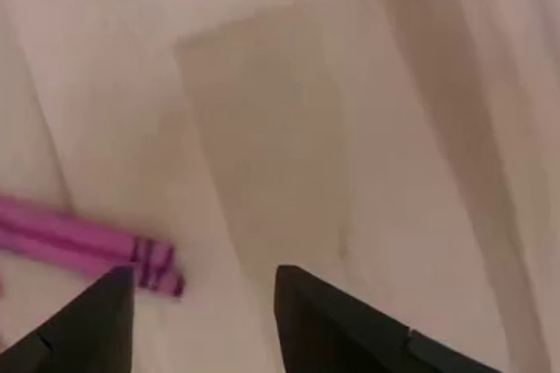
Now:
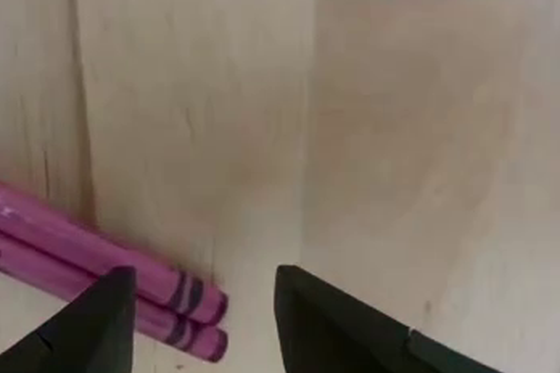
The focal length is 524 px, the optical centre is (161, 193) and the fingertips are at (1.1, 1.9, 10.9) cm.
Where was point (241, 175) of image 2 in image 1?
[161, 167]
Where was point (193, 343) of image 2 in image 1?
[159, 283]
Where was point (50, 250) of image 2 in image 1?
[50, 237]
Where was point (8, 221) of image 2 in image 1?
[20, 224]
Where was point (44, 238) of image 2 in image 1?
[44, 231]
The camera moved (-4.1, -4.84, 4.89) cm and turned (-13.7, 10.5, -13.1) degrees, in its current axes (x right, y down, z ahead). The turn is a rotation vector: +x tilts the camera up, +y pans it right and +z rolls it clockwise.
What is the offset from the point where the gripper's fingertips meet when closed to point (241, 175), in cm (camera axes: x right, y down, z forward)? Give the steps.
Same point in image 1: (161, 167)
Lens distortion: small
Corrected for the turn = (161, 167) rotated by (13.7, -10.5, 13.1) degrees = (83, 26)
Disparity in x = 83 - 241 = -158 px
Pixels from centre = 83 - 161 = -78 px
Depth = (focal length · move right - pixels from centre · move ahead) / disparity = (524 · (-4.1) - (-78) · 4.89) / (-158) = (-2148.4 - (-381.42)) / (-158) = -1766.98 / (-158) = 11.2 cm
Right of the camera = (x - centre x) · depth / focal length = (241 - 161) · 11.2 / 524 = 1.7 cm
Down from the camera = (y - centre y) · depth / focal length = (175 - 193) · 11.2 / 524 = -0.4 cm
From the fingertips = (right, down, depth) - fingertips = (1.7, -0.4, 11.2) - (1.1, 1.9, 10.9) = (0.6, -2.3, 0.3) cm
If I closed now, would that point be between the fingertips? no
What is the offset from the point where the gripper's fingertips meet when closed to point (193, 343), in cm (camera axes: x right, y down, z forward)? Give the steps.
Same point in image 1: (159, 283)
Lens distortion: small
Corrected for the turn = (159, 283) rotated by (13.7, -10.5, 13.1) degrees = (56, 144)
Disparity in y = 144 - 343 = -199 px
Pixels from centre = 144 - 193 = -49 px
Depth = (focal length · move down - pixels from centre · move ahead) / disparity = (524 · (-4.84) - (-49) · 4.89) / (-199) = (-2536.16 - (-239.61)) / (-199) = -2296.55 / (-199) = 11.5 cm
Right of the camera = (x - centre x) · depth / focal length = (193 - 161) · 11.5 / 524 = 0.7 cm
Down from the camera = (y - centre y) · depth / focal length = (343 - 193) · 11.5 / 524 = 3.3 cm
From the fingertips = (right, down, depth) - fingertips = (0.7, 3.3, 11.5) - (1.1, 1.9, 10.9) = (-0.4, 1.4, 0.6) cm
If I closed now, would that point be between the fingertips? maybe
